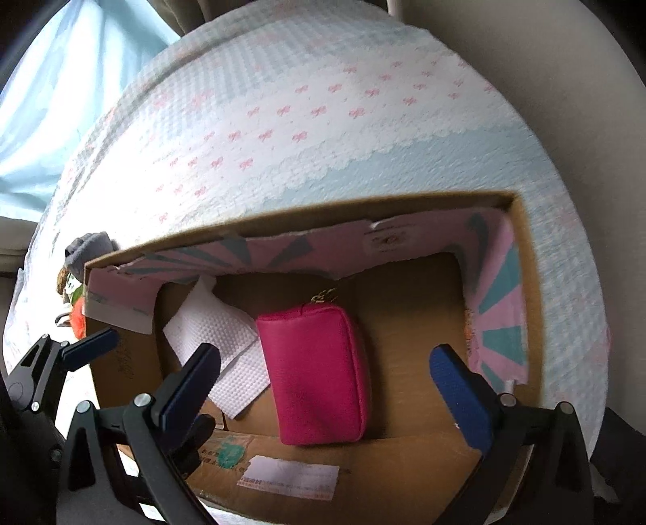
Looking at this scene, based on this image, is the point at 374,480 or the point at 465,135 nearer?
the point at 374,480

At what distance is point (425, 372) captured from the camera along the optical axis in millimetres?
153

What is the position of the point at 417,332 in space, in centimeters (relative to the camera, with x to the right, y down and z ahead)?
(6.6, 3.9, 15.7)

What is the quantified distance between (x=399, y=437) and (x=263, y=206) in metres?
0.22

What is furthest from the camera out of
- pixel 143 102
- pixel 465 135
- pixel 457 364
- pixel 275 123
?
pixel 143 102

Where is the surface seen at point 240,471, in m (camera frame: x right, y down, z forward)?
(-0.056, 0.136, 0.123)

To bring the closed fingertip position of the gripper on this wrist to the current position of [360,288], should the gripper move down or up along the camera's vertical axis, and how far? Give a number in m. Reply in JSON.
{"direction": "up", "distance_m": 0.027}

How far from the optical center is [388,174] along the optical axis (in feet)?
0.62

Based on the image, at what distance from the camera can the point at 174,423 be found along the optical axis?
2.43 inches

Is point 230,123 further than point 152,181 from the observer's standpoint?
No

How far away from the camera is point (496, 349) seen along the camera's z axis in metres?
0.10

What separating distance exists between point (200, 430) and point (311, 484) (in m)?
0.08

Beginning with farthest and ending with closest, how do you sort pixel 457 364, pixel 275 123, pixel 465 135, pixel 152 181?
1. pixel 152 181
2. pixel 275 123
3. pixel 465 135
4. pixel 457 364

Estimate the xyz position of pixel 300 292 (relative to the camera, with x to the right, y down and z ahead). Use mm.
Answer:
(-15, 13, 181)

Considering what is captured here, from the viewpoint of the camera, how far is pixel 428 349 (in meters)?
0.15

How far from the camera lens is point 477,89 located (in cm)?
17.5

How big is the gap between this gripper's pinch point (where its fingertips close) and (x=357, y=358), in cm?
2.7

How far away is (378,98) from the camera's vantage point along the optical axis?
19.8 centimetres

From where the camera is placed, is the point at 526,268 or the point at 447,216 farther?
the point at 447,216

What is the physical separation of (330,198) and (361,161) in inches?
1.74

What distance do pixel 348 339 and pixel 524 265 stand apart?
10.2 centimetres

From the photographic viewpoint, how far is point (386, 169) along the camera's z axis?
191 mm

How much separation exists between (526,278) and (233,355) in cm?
20.1

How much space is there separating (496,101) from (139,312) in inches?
17.02

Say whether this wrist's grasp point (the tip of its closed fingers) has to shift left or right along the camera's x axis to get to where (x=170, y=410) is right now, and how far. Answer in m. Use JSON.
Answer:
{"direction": "left", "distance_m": 0.052}

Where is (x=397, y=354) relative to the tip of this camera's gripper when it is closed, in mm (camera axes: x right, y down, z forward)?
(51, 19, 30)

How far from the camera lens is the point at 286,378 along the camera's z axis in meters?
0.14
